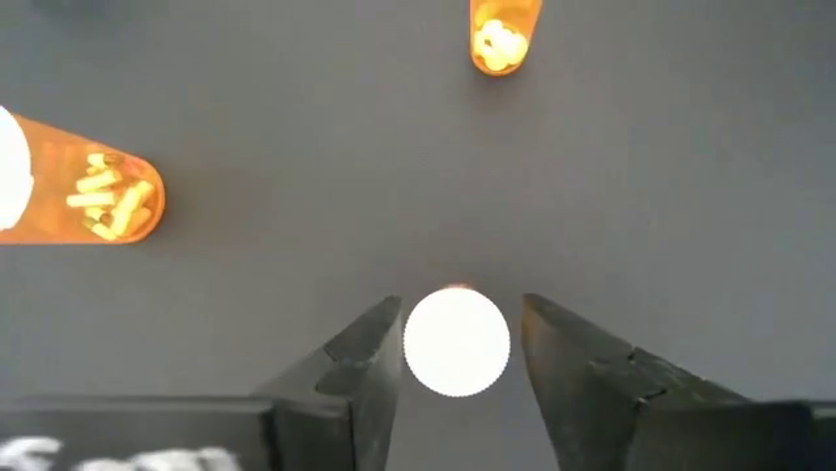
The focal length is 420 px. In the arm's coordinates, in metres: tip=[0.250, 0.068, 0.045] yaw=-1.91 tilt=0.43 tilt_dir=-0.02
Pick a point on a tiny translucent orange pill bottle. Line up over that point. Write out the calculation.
Tiny translucent orange pill bottle: pixel (456, 342)
Spot straight below the gripper: (461, 307)
Error right in the image ≈ -0.001 m
Error up in the image ≈ -0.009 m
Image right, in the arm's axes = (cos(yaw), sin(yaw)) = (cos(-1.91), sin(-1.91)) = (-0.333, -0.943)
Image up, in the arm's axes = (-sin(yaw), cos(yaw)) = (0.943, -0.333)
Move = error right × image right + error up × image up = -0.001 × (-0.333, -0.943) + (-0.009) × (0.943, -0.333) = (-0.008, 0.004) m
New position = tip + move = (0.250, 0.068) + (-0.008, 0.004) = (0.242, 0.072) m
Length of the move = √((-0.008)² + 0.004²) = 0.009 m
Lined up already (within 0.02 m)? 0.009 < 0.02, so yes
